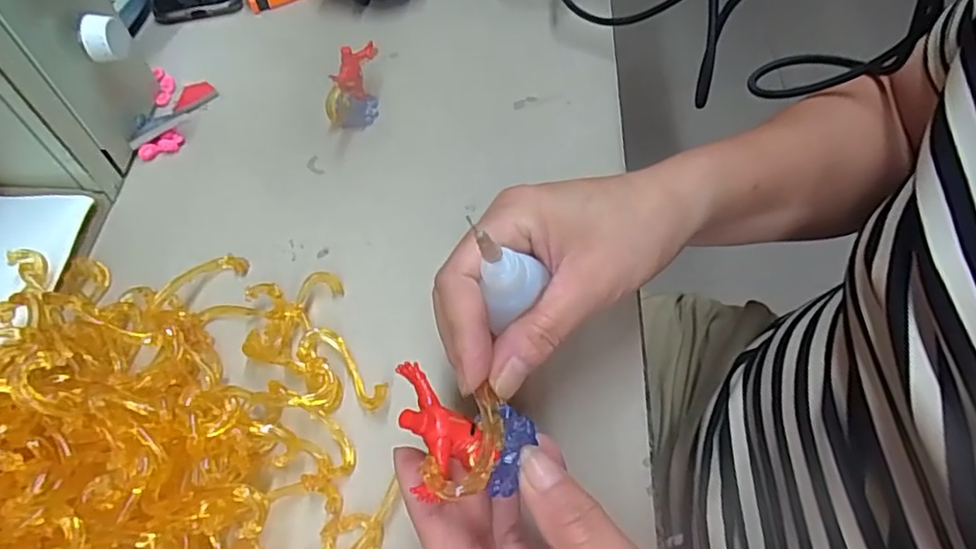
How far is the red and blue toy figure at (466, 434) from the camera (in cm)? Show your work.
Opposite edges: (417, 362), (418, 498)
Physical span ≈ 4.9 cm
Span in the image = sqrt((418 - 417)^2 + (498 - 362)^2) = 136 px
Focal length ≈ 590 px
Depth = focal length * physical span / span in the image = 590 * 4.9 / 136 = 21.3 cm
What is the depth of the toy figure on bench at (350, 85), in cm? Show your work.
Opposite edges: (348, 45), (350, 129)
Physical span ≈ 5.6 cm
Span in the image = sqrt((350 - 348)^2 + (129 - 45)^2) = 84 px
Depth = focal length * physical span / span in the image = 590 * 5.6 / 84 = 39.3 cm
